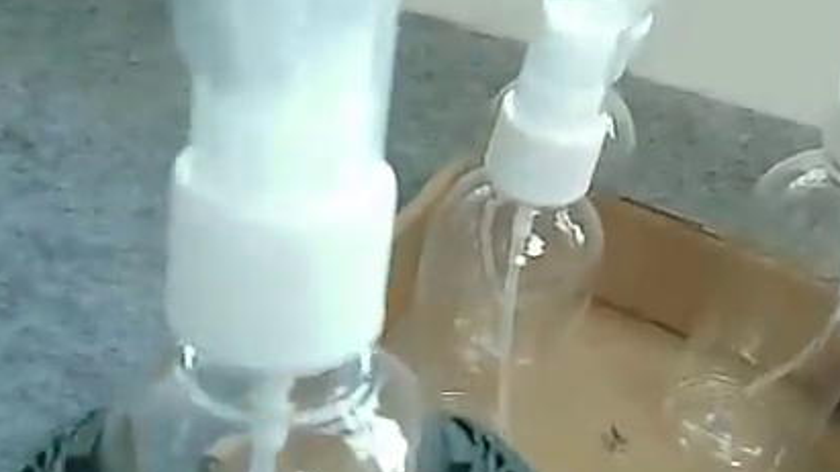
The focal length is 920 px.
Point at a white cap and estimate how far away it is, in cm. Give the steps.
Pixel: (548, 133)
Edge pixels: (518, 81), (601, 108)
Size in pixels = sqrt((601 - 518)**2 + (108 - 81)**2) = 87 px
Actual size ~ 1.7 cm
Distance = focal length * actual size / size in pixels = 920 * 1.7 / 87 = 18.0 cm
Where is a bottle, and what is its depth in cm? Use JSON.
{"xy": [775, 352], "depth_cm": 28.7}
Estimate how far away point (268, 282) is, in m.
0.088
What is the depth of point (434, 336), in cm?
30.2
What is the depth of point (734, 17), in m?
0.408
